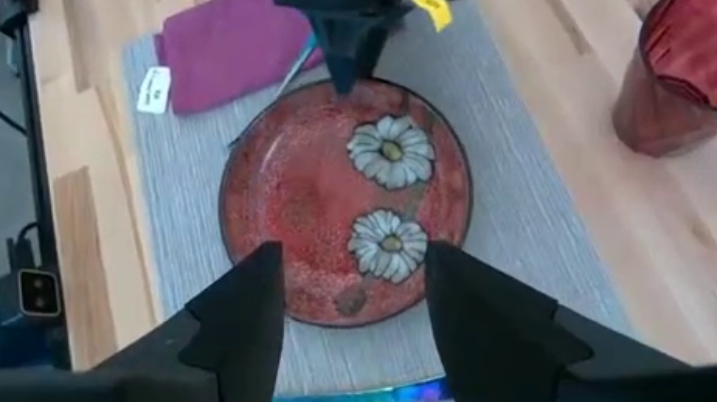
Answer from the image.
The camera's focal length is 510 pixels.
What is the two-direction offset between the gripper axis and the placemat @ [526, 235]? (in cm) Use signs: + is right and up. 15.8, -12.2
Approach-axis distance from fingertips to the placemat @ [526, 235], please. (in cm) 25.7
